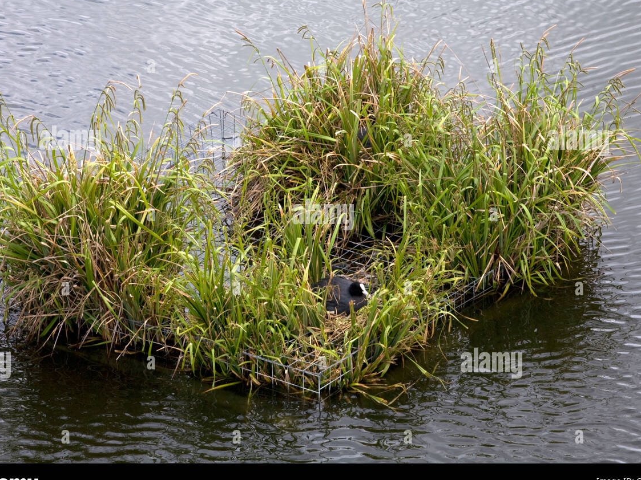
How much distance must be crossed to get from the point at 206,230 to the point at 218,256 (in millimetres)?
701

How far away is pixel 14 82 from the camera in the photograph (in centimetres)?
1701

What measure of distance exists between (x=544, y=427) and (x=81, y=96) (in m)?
8.87

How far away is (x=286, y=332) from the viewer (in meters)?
10.0

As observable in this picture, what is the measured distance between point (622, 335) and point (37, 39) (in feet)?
33.0

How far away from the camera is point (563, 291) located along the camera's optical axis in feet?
39.3

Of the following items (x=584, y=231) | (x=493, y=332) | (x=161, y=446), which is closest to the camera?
(x=161, y=446)

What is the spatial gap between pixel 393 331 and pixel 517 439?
174 centimetres

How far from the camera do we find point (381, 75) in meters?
13.4

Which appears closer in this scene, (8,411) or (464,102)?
(8,411)

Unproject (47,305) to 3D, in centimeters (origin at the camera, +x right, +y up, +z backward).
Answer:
(-188, -45, -1093)

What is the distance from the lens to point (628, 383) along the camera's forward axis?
9.82 metres

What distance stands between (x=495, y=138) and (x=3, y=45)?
7.59 meters

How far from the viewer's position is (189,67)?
1810 cm

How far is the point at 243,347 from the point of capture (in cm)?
1013

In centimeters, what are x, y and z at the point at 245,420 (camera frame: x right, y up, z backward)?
(-44, -106, -932)

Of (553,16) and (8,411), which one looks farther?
(553,16)

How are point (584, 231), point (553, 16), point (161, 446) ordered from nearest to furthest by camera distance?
1. point (161, 446)
2. point (584, 231)
3. point (553, 16)

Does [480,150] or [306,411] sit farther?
[480,150]

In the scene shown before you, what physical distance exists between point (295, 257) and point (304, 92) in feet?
10.3

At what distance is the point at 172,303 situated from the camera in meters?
10.7

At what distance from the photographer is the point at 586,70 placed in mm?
17966

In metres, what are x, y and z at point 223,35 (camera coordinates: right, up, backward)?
(-1.20, 2.53, -19.57)
